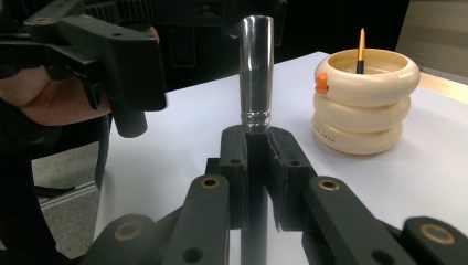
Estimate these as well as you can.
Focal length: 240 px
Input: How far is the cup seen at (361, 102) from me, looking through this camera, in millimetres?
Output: ~237 mm
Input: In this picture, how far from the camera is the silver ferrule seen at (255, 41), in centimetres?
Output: ~8.0 cm
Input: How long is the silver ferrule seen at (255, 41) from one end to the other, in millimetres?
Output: ~39 mm
